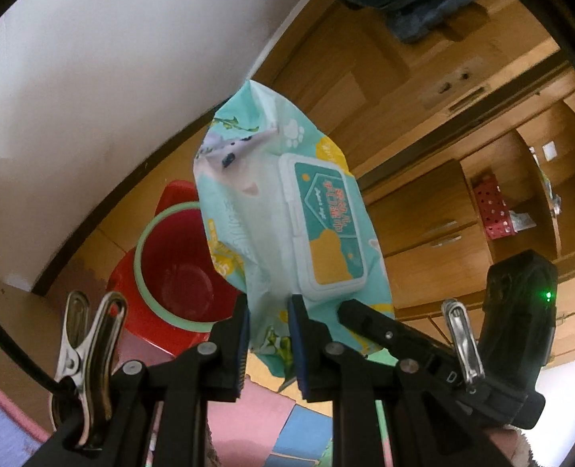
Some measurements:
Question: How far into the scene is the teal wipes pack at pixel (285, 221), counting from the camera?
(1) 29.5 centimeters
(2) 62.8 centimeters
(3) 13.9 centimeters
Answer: (3) 13.9 centimeters

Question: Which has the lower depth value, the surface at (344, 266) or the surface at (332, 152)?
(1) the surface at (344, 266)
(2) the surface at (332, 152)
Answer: (1) the surface at (344, 266)

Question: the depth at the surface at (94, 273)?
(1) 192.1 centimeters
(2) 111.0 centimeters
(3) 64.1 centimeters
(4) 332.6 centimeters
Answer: (3) 64.1 centimeters

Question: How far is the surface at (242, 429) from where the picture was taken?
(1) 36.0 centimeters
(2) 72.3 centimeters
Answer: (2) 72.3 centimeters

